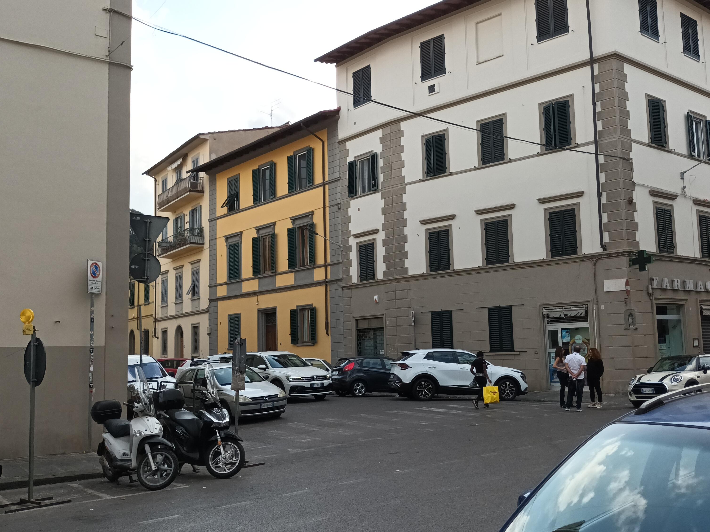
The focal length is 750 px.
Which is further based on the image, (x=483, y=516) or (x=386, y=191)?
(x=386, y=191)

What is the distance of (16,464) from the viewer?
11765 mm

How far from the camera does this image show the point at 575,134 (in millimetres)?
23641

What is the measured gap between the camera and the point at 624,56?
23.0 meters

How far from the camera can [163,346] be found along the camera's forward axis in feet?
151

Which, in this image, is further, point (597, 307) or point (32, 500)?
point (597, 307)

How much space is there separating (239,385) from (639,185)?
603 inches

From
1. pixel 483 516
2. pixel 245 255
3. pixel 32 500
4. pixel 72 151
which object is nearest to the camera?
pixel 483 516

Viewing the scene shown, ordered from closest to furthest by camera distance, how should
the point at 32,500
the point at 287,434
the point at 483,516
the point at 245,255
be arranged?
1. the point at 483,516
2. the point at 32,500
3. the point at 287,434
4. the point at 245,255

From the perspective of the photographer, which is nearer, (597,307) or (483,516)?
(483,516)

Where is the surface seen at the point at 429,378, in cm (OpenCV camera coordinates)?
(226, 340, 2248)

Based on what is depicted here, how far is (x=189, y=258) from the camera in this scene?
1701 inches

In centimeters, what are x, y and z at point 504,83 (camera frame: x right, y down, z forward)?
(513, -628, 2551)

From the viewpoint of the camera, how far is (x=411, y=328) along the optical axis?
28.1 meters

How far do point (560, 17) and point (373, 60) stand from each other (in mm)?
8694

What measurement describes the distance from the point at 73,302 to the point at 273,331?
22.7 metres

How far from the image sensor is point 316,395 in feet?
78.0

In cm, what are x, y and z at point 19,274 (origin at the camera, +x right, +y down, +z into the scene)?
(-555, 14, 1270)

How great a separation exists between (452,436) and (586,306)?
10503mm

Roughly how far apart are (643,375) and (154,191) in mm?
37540

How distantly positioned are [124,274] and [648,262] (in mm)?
15294

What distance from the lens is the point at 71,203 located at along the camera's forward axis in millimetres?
13333

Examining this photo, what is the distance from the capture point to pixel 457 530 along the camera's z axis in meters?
6.73
